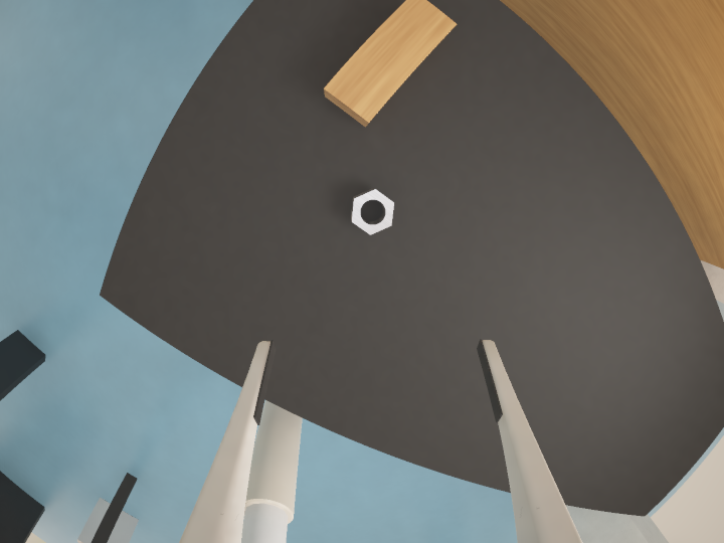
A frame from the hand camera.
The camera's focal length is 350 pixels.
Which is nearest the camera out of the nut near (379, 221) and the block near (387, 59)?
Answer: block
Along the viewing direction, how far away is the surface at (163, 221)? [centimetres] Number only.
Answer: 33
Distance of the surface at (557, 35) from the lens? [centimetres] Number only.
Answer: 50
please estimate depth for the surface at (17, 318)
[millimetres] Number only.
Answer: 1003
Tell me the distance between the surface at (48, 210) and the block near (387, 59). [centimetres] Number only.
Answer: 135
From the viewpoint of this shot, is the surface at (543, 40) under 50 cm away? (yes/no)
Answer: Yes
